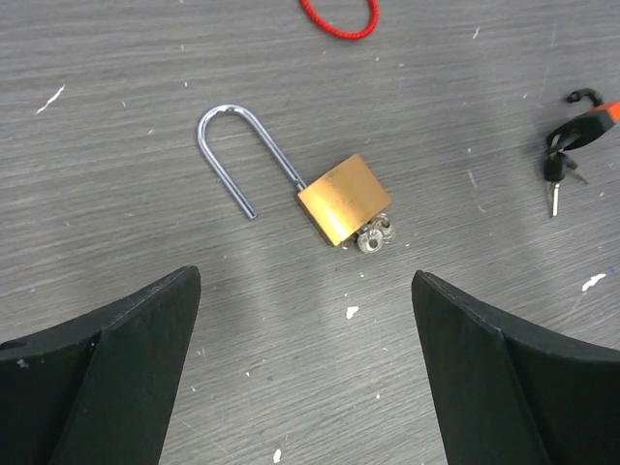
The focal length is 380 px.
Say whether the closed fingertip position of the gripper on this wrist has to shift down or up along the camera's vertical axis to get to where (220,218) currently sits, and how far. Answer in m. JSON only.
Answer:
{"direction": "up", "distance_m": 0.028}

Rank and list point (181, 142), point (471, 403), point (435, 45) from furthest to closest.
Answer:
point (435, 45)
point (181, 142)
point (471, 403)

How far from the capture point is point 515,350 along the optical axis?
0.248 ft

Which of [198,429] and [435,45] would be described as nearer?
[198,429]

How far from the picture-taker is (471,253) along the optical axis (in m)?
0.307

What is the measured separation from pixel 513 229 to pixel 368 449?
0.213 metres

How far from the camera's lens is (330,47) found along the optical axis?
0.972 feet

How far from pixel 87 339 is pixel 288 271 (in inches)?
7.45

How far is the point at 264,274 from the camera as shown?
259 mm

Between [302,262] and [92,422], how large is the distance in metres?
0.196

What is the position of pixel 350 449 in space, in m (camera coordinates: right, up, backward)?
(0.028, -0.148, -0.260)

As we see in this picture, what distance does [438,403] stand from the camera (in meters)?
0.118

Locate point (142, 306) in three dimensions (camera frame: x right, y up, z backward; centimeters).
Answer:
(-4.4, -1.9, -10.0)

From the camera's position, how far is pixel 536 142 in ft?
1.121

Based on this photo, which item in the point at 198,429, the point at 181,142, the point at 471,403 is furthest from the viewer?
the point at 181,142

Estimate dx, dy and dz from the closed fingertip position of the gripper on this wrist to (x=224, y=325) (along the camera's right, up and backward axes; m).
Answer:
(-0.054, -0.043, -0.098)

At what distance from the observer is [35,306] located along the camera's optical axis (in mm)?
220

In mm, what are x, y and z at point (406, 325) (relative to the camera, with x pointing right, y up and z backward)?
(72, -68, -283)

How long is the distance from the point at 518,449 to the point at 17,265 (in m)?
0.259

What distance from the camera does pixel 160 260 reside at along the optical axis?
0.242 m

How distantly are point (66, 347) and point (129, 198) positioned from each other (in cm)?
19.0

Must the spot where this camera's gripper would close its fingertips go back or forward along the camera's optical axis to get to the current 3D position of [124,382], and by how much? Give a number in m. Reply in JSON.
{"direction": "back", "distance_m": 0.060}

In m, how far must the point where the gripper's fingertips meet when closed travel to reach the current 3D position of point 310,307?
0.120

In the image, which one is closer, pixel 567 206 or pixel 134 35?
pixel 134 35

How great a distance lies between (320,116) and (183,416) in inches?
8.86

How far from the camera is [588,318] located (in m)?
0.332

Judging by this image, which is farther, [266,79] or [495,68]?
[495,68]
